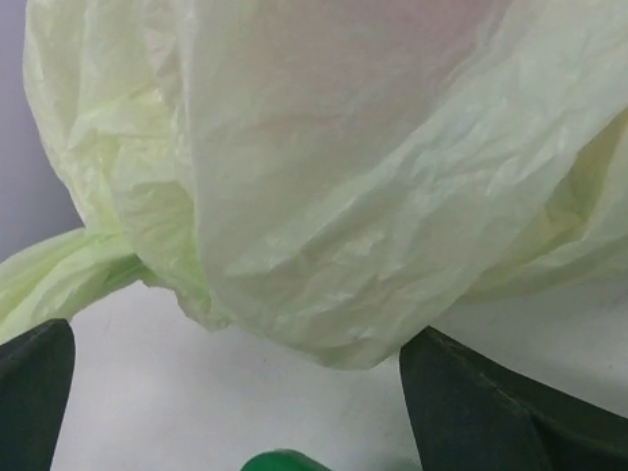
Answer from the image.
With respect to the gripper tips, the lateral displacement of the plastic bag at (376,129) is 3 cm right.
